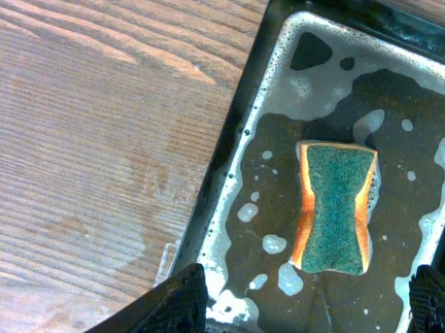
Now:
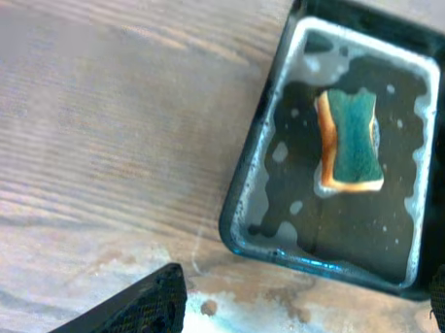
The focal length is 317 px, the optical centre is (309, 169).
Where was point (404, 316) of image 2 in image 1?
out of view
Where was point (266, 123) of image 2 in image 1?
[231, 175]
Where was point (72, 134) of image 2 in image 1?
[7, 180]
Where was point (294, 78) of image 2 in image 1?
[273, 108]
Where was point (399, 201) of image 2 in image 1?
[389, 281]
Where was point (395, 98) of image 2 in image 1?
[413, 137]
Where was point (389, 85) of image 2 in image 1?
[405, 120]
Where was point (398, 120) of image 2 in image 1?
[410, 171]
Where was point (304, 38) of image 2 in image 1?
[292, 44]
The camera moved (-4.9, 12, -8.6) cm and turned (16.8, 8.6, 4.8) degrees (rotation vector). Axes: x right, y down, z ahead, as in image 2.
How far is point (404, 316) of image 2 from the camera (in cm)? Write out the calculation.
Match in image 1: out of view, so can't triangulate
Estimated depth ≈ 27.9 cm
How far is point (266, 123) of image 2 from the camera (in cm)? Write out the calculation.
Match in image 1: (231, 175)
Lens distortion: small
Corrected for the turn = (231, 175) rotated by (-16.8, -8.6, -4.8) degrees = (177, 284)
Parallax in y = 284 − 123 = 161 px
Pixels from centre = 284 − 169 = 115 px
Depth = (focal length × move down − pixels from centre × move ahead) / parallax = (317 × 12 − 115 × (-8.6)) / 161 = (3804 − (-989)) / 161 = 4793 / 161 = 29.8 cm
